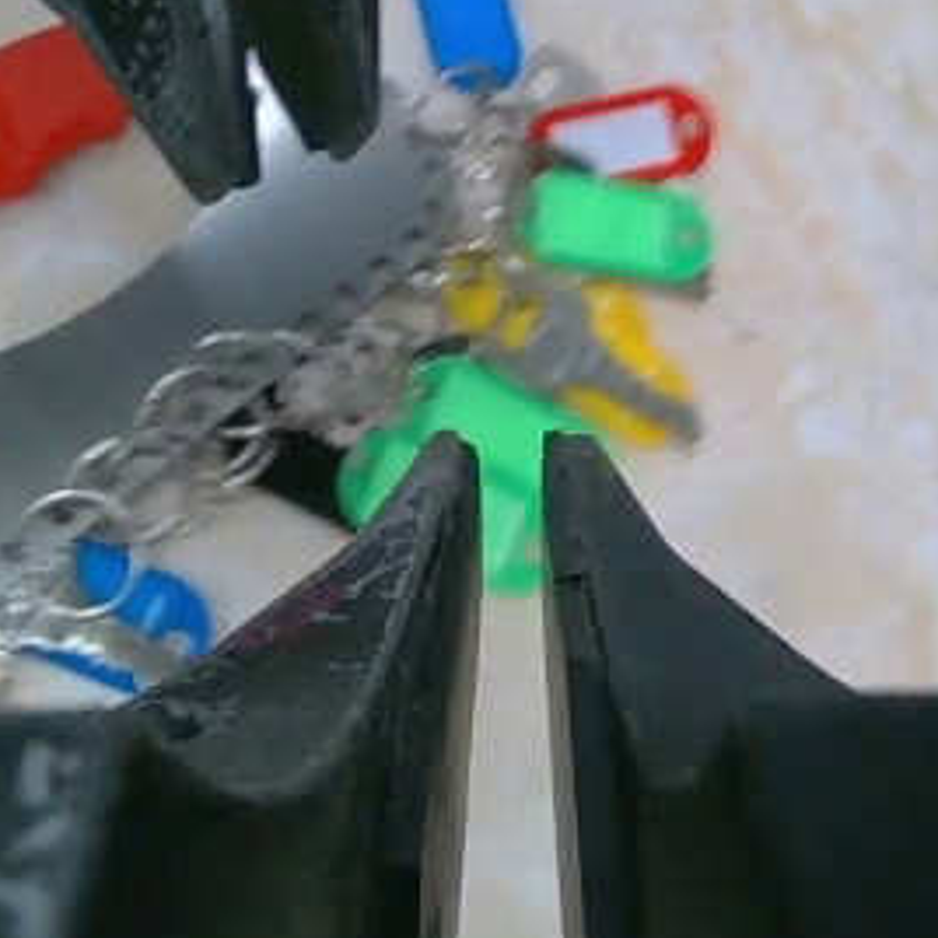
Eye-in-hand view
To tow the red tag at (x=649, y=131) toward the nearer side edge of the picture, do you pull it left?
no

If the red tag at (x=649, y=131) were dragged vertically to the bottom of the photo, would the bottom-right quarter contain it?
yes

